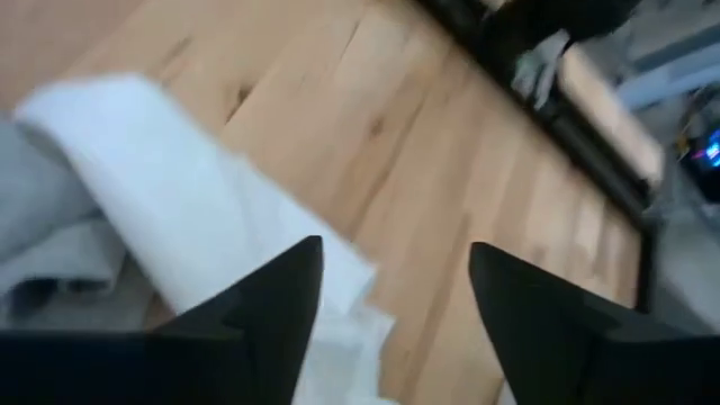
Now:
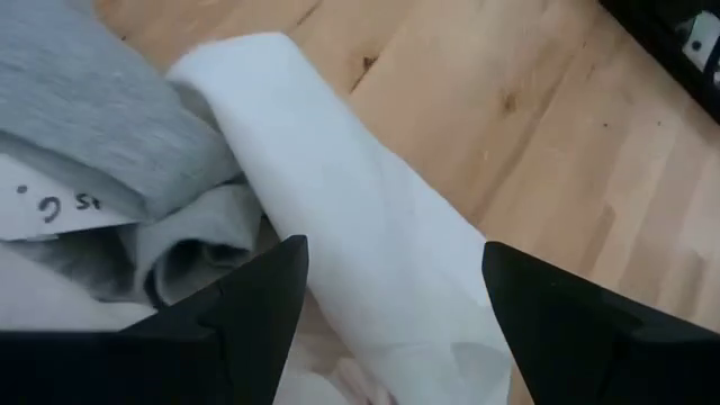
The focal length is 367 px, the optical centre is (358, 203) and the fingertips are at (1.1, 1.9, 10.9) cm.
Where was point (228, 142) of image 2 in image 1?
[80, 179]
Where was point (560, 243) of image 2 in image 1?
[430, 246]
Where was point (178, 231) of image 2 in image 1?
[25, 268]
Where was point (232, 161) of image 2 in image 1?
[85, 197]
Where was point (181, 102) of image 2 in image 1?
[28, 143]
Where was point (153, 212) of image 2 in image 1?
out of view
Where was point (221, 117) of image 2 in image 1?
[71, 157]
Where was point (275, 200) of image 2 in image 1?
[132, 232]
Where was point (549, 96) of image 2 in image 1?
[412, 120]
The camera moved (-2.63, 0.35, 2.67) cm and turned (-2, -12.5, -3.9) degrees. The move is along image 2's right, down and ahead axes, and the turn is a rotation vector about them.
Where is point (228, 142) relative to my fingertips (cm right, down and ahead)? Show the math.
Match in image 1: (80, 179)
Lens distortion: small, but there's too little parallax to triangulate reliably
Depth ≈ 15.2 cm
Right of the camera = (x − centre x) × depth / focal length = (228 − 358) × 15.2 / 367 = -5.4 cm
Down from the camera = (y − centre y) × depth / focal length = (142 − 203) × 15.2 / 367 = -2.5 cm
Offset = (right, down, depth) − fingertips = (-5.4, -2.5, 15.2) − (1.1, 1.9, 10.9) = (-6.5, -4.4, 4.3) cm
Between the fingers? no
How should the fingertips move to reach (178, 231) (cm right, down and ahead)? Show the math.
Match in image 1: (25, 268)
Lens distortion: small
Corrected for the turn = (25, 268) rotated by (2, 12.5, 3.9) degrees = (147, 229)
Shift in x = 147 − 178 = -31 px
Pixels from centre = 147 − 358 = -211 px
Depth = (focal length × move right − pixels from centre × move ahead) / shift = (367 × (-2.63) − (-211) × 2.67) / (-31) = (-965.21 − (-563.37)) / (-31) = -401.84 / (-31) = 13.0 cm
Right of the camera = (x − centre x) × depth / focal length = (178 − 358) × 13.0 / 367 = -6.4 cm
Down from the camera = (y − centre y) × depth / focal length = (231 − 203) × 13.0 / 367 = 1.0 cm
Offset = (right, down, depth) − fingertips = (-6.4, 1.0, 13.0) − (1.1, 1.9, 10.9) = (-7.5, -0.9, 2.1) cm
Between the fingers? no
